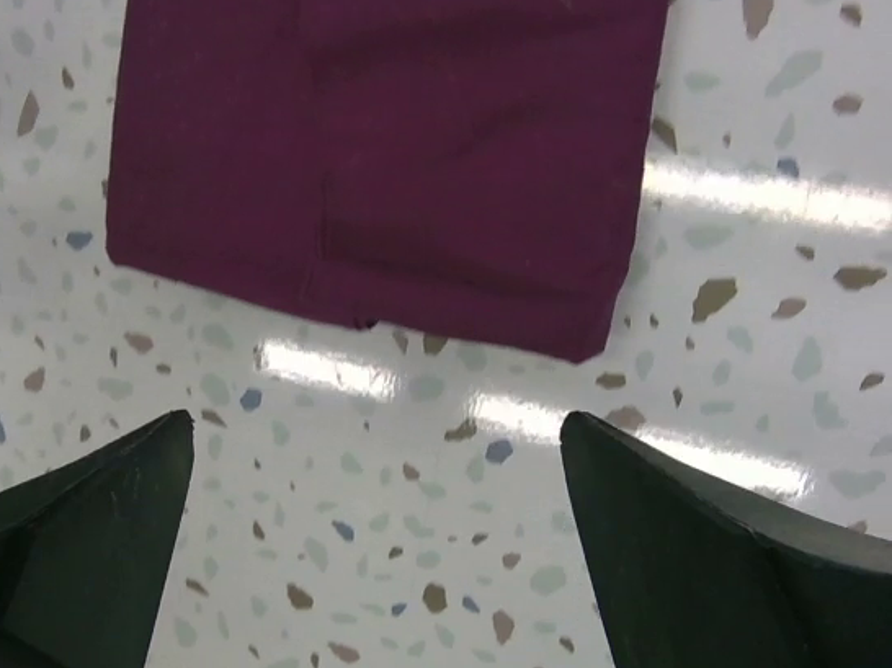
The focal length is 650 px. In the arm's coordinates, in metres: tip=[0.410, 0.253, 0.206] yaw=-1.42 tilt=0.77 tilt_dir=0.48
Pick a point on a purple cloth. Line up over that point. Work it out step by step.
Purple cloth: pixel (366, 133)
Spot straight below the gripper: (485, 332)
Error right in the image ≈ -0.054 m
Error up in the image ≈ 0.092 m
Image right, in the arm's axes = (cos(yaw), sin(yaw)) = (cos(-1.42), sin(-1.42)) = (0.150, -0.989)
Image up, in the arm's axes = (-sin(yaw), cos(yaw)) = (0.989, 0.150)
Move = error right × image right + error up × image up = -0.054 × (0.150, -0.989) + 0.092 × (0.989, 0.150) = (0.083, 0.067) m
New position = tip + move = (0.410, 0.253) + (0.083, 0.067) = (0.493, 0.320) m
Length of the move = √(0.083² + 0.067²) = 0.107 m
Lined up already (within 0.02 m)? 0.107 ≥ 0.02, so no
